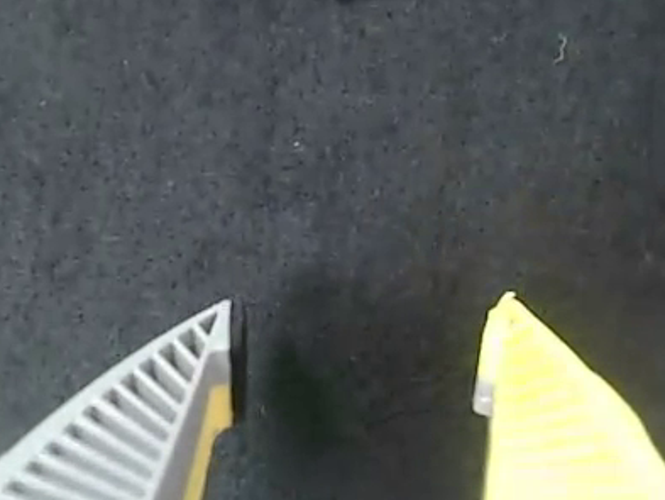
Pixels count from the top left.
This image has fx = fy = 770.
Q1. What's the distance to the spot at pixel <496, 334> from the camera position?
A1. 117 mm.

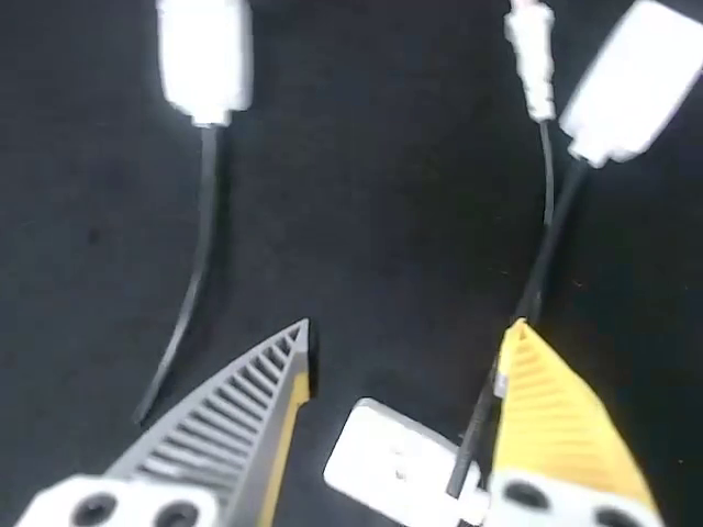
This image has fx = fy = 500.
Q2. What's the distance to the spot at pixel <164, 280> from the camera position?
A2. 211 mm.

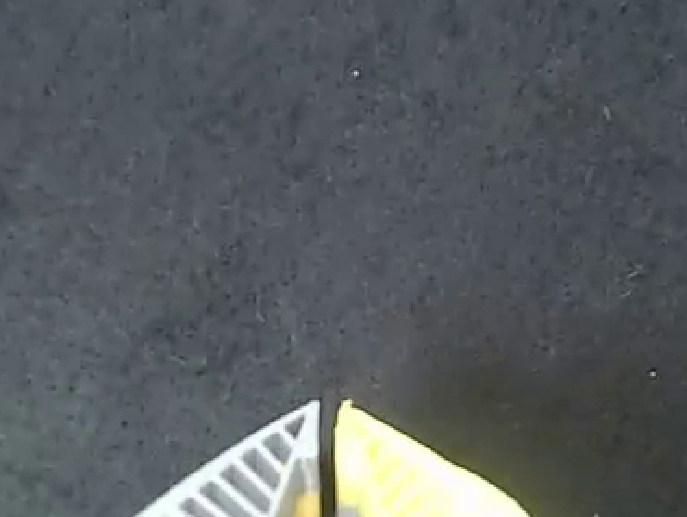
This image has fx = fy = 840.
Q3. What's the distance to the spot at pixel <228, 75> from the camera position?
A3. 155 mm.

